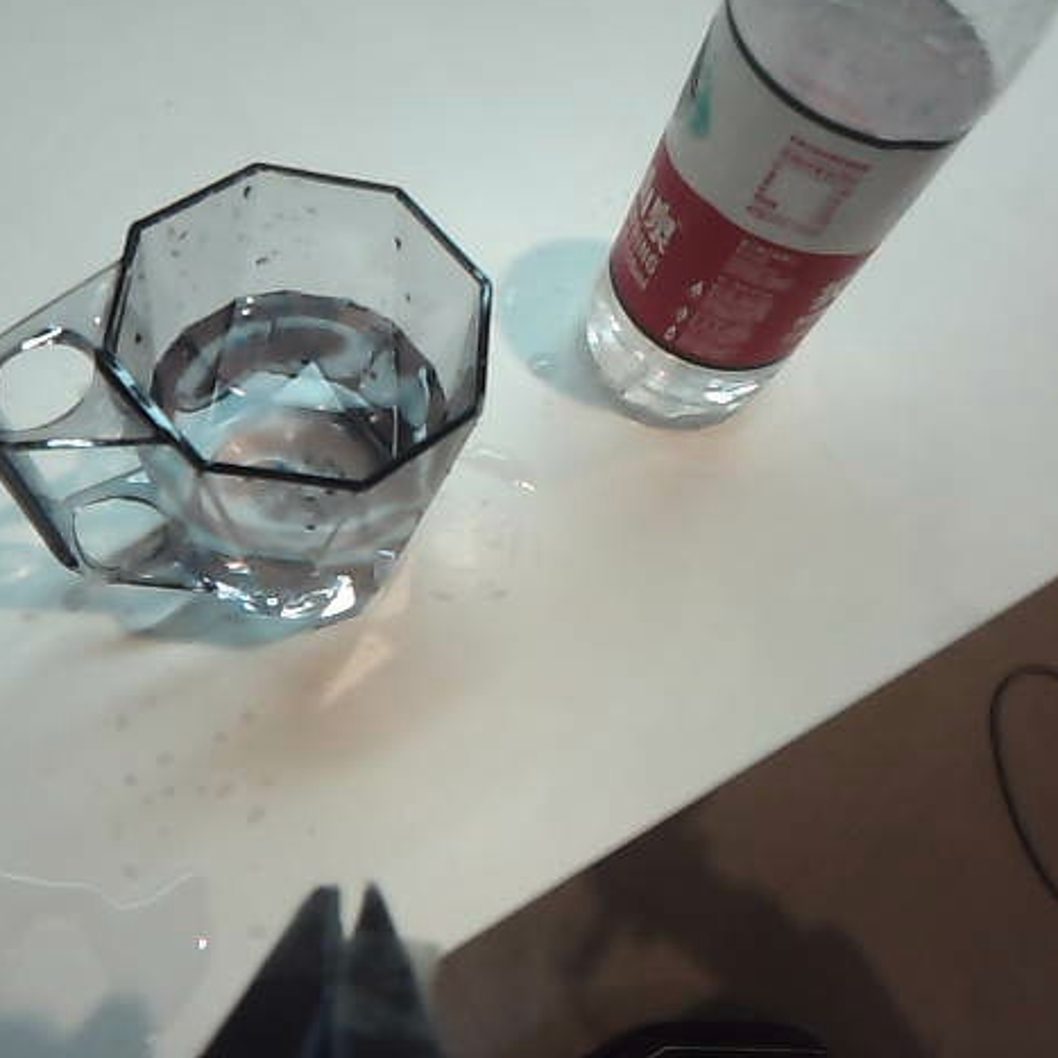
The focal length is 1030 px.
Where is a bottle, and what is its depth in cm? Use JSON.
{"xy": [769, 198], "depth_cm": 24.6}
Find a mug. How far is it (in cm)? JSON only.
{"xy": [282, 402], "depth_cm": 30.5}
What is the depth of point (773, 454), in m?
0.338
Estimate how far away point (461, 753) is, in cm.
28.0
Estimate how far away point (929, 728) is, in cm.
30.4
